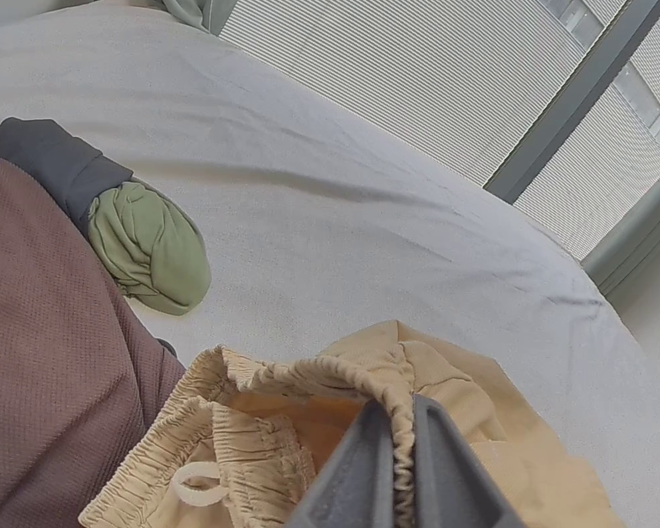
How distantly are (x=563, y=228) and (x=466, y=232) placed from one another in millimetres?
1100

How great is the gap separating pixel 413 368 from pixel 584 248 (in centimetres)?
198.9

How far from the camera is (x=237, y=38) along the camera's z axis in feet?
3.355

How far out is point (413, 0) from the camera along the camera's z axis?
0.947 metres

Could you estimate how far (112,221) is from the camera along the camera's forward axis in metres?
0.270

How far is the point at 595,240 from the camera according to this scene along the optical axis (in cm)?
153.1

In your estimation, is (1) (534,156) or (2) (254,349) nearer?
(2) (254,349)

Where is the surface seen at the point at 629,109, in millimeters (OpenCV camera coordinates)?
(1312, -664, 1062)

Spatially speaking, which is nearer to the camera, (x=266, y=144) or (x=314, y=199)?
(x=314, y=199)

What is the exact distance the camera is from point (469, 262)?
0.663 m

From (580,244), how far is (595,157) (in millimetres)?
523

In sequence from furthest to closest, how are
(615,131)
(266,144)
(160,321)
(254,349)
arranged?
1. (615,131)
2. (266,144)
3. (254,349)
4. (160,321)

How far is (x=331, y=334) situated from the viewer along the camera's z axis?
1.184 ft

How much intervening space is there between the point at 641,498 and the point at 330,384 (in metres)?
0.628

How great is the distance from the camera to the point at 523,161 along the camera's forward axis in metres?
1.277

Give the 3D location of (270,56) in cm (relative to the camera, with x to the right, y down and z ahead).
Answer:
(-22.9, -70.8, 107.2)

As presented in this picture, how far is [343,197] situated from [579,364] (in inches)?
22.41

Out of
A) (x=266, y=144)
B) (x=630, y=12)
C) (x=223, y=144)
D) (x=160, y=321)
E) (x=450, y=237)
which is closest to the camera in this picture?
(x=160, y=321)

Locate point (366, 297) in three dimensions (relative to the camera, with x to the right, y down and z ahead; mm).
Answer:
(44, 42, 428)

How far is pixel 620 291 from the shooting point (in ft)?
5.112

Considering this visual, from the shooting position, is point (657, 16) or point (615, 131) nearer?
point (657, 16)

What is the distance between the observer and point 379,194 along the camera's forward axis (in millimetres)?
664

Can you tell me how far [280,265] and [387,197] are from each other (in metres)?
0.359
